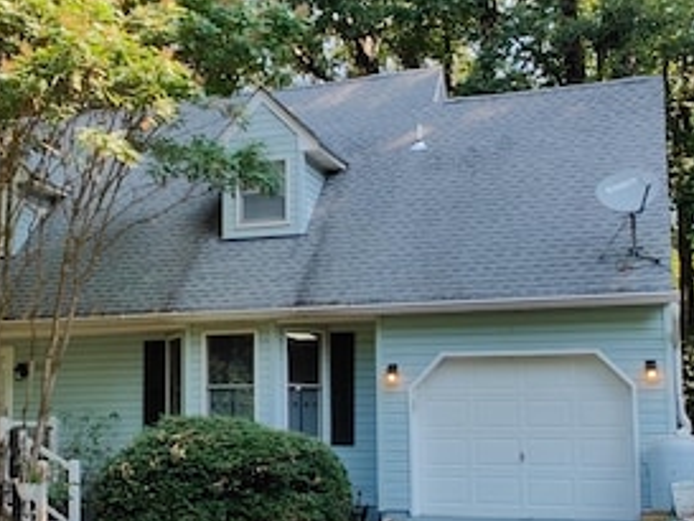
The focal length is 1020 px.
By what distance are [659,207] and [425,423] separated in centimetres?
388

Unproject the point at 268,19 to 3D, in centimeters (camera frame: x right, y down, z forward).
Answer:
(-96, -283, 1215)

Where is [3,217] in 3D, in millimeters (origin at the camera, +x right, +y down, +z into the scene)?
(-4180, -529, 12044)

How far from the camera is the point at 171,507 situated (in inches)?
404

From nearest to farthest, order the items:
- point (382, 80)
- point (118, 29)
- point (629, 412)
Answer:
point (118, 29) < point (629, 412) < point (382, 80)

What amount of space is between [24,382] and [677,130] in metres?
14.4

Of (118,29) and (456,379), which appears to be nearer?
(118,29)

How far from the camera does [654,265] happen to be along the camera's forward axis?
12.3 m

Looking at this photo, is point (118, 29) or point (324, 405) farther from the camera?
point (324, 405)

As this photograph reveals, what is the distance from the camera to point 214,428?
35.4 ft

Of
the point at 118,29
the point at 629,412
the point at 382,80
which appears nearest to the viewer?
the point at 118,29

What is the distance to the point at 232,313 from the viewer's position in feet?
43.7

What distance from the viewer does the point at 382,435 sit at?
13.1 metres

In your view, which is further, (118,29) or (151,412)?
(151,412)

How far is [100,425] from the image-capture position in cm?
1419

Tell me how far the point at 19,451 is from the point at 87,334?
102 inches

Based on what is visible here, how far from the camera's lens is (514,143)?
49.7 feet

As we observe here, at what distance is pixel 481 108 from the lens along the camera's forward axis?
16.3 metres

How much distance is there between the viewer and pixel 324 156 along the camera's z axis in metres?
14.9

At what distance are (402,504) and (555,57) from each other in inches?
499

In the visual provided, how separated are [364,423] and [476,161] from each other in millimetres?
4128

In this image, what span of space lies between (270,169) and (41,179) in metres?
3.12

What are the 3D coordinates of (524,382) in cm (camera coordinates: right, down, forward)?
(217, 153, 1292)
